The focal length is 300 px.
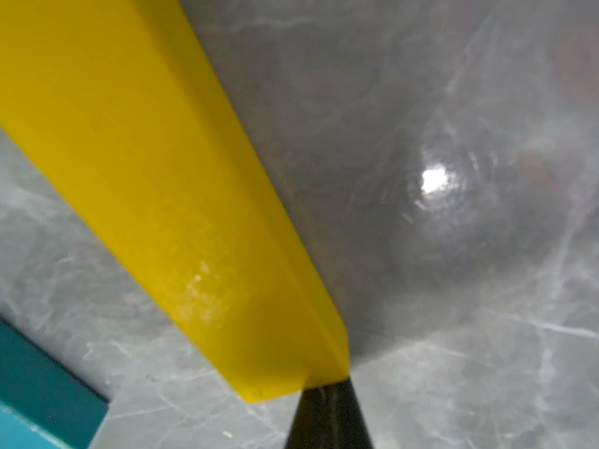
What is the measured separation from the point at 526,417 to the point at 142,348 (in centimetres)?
12.3

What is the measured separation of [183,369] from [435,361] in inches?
2.89

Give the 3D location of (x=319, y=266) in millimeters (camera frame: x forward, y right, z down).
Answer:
(70, 5, 9)

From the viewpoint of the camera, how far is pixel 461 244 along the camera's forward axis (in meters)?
0.065

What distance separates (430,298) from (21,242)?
95 millimetres

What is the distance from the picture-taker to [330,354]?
2.84 inches

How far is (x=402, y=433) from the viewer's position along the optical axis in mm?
107

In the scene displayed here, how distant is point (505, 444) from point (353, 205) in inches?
4.36

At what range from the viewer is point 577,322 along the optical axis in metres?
0.077

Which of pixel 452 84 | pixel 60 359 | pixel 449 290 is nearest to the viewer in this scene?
pixel 452 84

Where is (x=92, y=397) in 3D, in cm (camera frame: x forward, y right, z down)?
(10.2, -6.5, 5.0)

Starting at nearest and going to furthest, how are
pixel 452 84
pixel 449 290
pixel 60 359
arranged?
pixel 452 84
pixel 449 290
pixel 60 359

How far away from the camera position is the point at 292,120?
0.053 meters

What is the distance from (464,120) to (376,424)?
9.7cm

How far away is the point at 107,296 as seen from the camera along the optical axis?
0.079 meters

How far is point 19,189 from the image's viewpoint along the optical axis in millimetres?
64

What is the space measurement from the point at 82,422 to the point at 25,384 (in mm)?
20

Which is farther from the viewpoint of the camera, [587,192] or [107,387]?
[107,387]

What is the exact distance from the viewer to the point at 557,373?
0.088 metres

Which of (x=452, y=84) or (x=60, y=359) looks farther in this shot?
(x=60, y=359)

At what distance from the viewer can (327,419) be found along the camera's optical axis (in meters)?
0.071

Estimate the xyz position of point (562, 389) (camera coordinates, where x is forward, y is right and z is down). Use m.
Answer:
(0.091, 0.082, 0.048)
